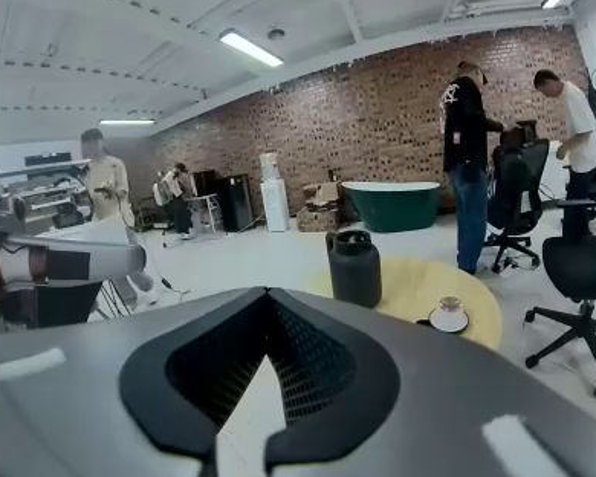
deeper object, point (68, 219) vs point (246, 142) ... Point (246, 142)
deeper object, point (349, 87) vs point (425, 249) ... Point (349, 87)
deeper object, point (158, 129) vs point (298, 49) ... Point (158, 129)
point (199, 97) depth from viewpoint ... 4.01 m
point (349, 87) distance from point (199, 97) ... 3.20 m
